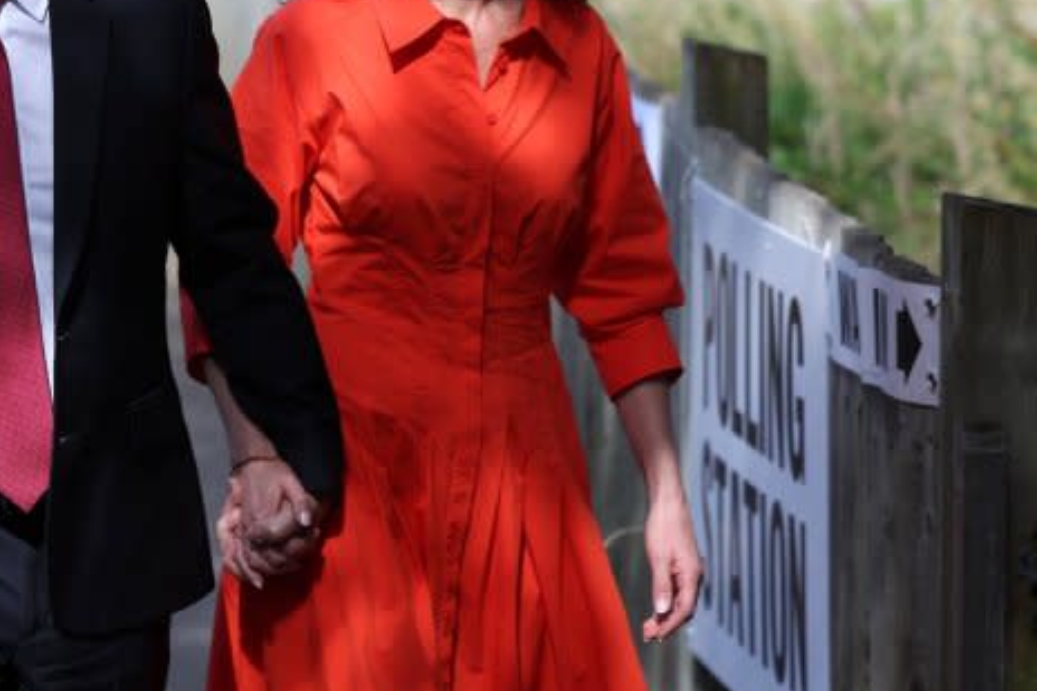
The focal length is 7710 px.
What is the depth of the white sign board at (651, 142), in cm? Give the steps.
Endpoints: (656, 99), (656, 183)
True size: about 15.2 cm
Size in pixels = 183 - 99 = 84 px
Distance from the camera = focal length * true size / size in pixels = 7710 * 15.2 / 84 = 1395.1 cm
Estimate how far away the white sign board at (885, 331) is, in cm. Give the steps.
Endpoints: (835, 256), (936, 407)
True size: about 23.4 cm
Size in pixels = sqrt((936 - 835)^2 + (407 - 256)^2) = 182 px
Distance from the camera = focal length * true size / size in pixels = 7710 * 23.4 / 182 = 991.3 cm
